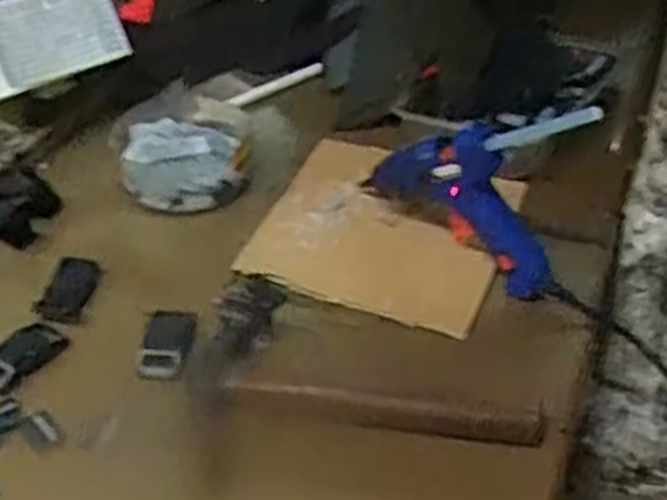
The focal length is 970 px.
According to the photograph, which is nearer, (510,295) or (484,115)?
(510,295)

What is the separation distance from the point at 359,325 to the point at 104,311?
16.0 cm

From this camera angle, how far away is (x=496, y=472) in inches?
19.97

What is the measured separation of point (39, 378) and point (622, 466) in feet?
1.332

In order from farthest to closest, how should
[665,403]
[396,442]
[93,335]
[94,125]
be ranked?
[94,125] → [665,403] → [93,335] → [396,442]

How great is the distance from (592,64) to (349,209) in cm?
24.3

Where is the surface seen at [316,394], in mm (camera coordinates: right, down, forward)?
(-9, 78, 520)

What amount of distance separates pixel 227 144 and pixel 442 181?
0.178 m

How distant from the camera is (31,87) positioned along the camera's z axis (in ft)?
2.233

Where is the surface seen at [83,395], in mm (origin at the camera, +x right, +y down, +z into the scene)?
(-141, 82, 537)

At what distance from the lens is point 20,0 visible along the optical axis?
66.8 centimetres

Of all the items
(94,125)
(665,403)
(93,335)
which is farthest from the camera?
(94,125)

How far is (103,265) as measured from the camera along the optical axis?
62.4cm

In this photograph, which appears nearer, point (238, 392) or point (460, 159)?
point (238, 392)

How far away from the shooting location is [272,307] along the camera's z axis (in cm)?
58.1

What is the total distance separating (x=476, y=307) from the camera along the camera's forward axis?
0.588m

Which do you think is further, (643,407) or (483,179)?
(643,407)

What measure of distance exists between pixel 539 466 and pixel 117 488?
0.220 meters

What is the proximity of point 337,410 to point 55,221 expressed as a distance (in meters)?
0.262

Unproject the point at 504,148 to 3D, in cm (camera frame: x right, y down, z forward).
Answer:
(9.9, -5.9, 57.1)

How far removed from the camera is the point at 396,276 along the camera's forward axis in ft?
2.032

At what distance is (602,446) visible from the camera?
69.4 centimetres

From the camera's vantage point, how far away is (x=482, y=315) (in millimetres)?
585
